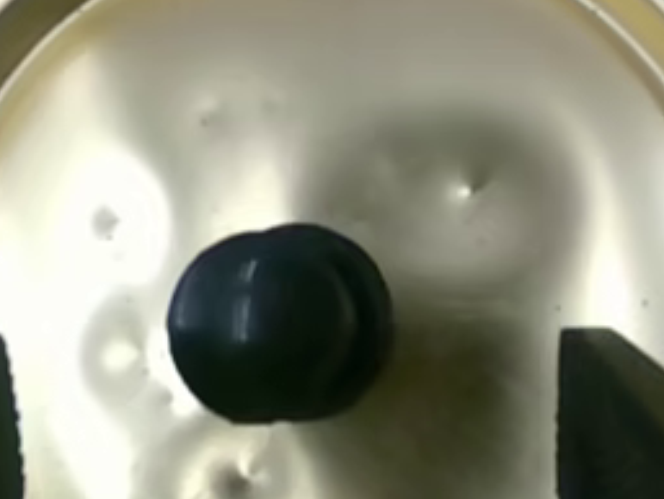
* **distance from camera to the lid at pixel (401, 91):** 6 in.
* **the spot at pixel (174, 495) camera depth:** 6 in.
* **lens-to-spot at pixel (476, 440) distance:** 6 in.
